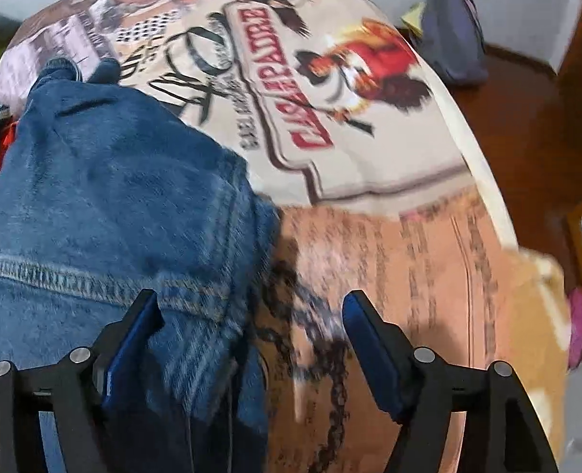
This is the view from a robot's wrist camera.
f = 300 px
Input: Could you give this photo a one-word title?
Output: Denim
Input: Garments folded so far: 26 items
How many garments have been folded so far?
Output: 26 items
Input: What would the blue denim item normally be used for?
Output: Wearing as clothing
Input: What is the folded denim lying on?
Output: The denim is lying on a printed fabric with pictures and lettering on it.
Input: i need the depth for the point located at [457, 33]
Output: 0.79 m
